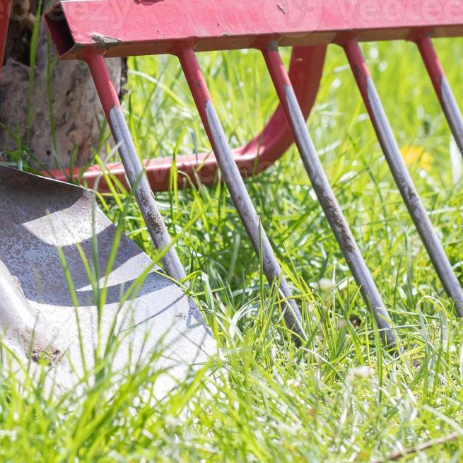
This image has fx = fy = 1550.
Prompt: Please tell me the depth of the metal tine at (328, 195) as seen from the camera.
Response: About 1.045 m

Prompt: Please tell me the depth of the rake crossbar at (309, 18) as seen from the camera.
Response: About 1.056 m

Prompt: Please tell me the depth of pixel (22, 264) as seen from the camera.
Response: About 1.045 m

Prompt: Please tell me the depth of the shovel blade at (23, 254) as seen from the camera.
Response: About 1.051 m

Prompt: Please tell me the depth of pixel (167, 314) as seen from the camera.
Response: About 0.995 m

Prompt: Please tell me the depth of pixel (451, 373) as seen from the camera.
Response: About 0.977 m

